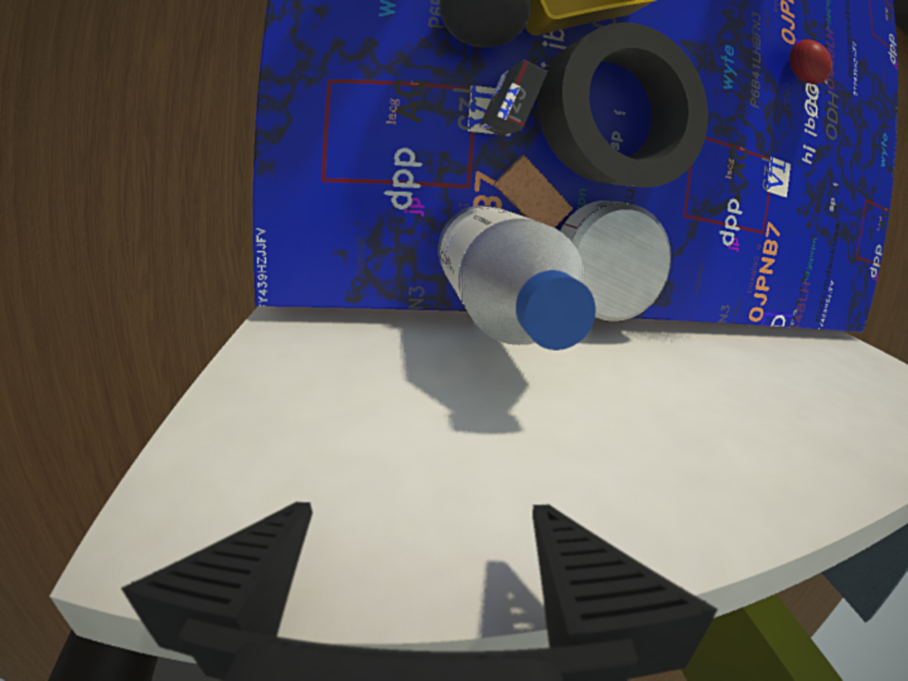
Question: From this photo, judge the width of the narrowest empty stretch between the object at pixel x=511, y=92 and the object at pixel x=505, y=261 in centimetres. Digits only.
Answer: 5

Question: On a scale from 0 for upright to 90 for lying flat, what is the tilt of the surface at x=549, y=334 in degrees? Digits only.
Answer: 90

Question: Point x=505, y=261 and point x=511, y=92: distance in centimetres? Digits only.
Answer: 11

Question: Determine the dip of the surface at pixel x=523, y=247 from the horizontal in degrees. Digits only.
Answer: 60

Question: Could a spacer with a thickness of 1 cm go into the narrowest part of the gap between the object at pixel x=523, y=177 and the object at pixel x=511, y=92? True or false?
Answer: true

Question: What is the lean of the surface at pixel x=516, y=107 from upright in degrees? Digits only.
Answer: 90

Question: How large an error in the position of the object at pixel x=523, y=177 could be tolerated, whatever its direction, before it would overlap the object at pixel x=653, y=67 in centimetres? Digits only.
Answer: 2

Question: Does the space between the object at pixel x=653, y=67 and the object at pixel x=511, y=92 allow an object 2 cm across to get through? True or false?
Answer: false

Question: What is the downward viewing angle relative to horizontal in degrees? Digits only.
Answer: 68

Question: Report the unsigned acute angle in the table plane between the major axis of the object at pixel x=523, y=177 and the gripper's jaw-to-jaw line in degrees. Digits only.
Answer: 46

